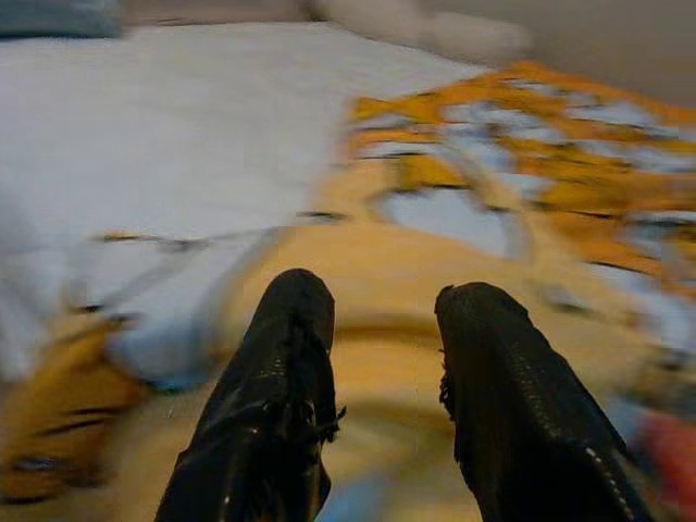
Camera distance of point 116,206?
0.439 m

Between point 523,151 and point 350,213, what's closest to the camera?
Point 350,213

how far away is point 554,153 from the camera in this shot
0.655 m

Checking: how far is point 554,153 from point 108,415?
0.645 m

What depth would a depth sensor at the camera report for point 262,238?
0.268 m

